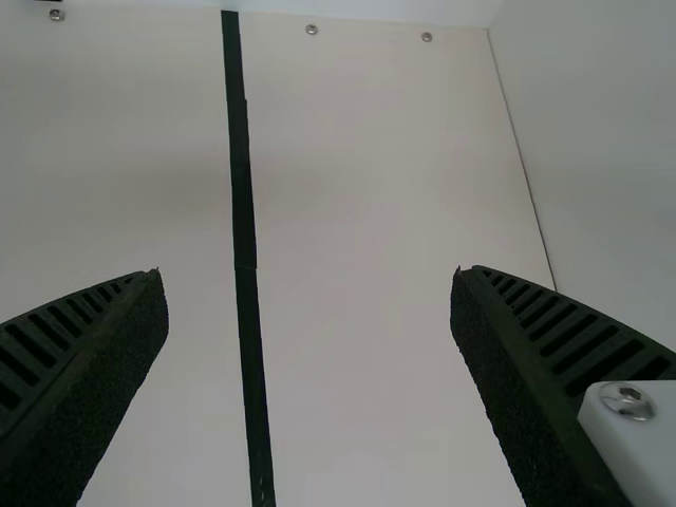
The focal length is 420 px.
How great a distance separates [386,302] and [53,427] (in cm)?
33.5

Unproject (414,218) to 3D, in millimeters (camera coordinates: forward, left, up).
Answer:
(419, -76, 35)

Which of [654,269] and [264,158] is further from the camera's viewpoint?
[264,158]

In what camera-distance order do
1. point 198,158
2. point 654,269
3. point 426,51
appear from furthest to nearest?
point 426,51, point 198,158, point 654,269

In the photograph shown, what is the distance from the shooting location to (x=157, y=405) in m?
0.325

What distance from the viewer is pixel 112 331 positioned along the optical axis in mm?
86

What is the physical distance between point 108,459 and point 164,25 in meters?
0.410

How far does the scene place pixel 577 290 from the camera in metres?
0.406

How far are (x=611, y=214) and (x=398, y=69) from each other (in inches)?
10.60

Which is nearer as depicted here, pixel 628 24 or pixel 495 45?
pixel 628 24

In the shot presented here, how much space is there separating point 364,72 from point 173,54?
0.202m

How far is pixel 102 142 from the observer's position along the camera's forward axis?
14.95 inches

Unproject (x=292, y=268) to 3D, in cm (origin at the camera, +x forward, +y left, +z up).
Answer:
(37.9, 4.3, -1.4)

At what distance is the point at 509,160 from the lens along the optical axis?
1.528 ft

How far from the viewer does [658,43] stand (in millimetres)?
319

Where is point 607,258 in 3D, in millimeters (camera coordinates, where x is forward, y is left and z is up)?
(371, -242, -5)

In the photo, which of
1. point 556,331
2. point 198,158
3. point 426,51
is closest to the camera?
point 556,331

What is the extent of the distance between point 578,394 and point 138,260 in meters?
0.356

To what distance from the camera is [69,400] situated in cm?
7.0

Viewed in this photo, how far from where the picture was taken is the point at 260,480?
32.4 cm

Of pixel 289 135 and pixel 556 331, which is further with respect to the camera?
pixel 289 135

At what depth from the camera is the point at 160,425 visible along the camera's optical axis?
12.67 inches

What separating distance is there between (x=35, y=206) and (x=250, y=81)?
0.758 ft
